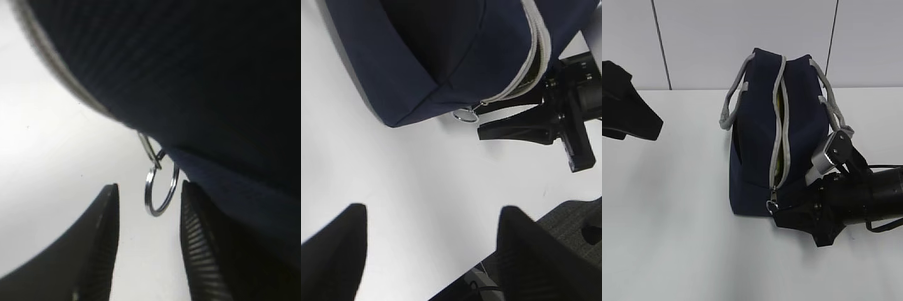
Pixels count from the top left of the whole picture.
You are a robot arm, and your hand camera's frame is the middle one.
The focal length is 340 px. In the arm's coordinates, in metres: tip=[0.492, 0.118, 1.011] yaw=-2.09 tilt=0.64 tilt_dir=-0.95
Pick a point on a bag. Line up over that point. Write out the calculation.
Bag: at (437, 48)
Where the gripper would land: (360, 234)
Error right in the image ≈ 0.031 m
Error up in the image ≈ 0.132 m
Image right, in the arm's axes = (cos(yaw), sin(yaw)) = (cos(-2.09), sin(-2.09)) = (-0.496, -0.868)
Image up, in the arm's axes = (-sin(yaw), cos(yaw)) = (0.868, -0.496)
Move = error right × image right + error up × image up = 0.031 × (-0.496, -0.868) + 0.132 × (0.868, -0.496) = (0.099, -0.092) m
Goal = tip + move = (0.492, 0.118) + (0.099, -0.092) = (0.591, 0.026) m
Length of the move = √(0.099² + (-0.092)²) = 0.135 m
Lined up before the move (within 0.02 m)? 0.135 ≥ 0.02, so no
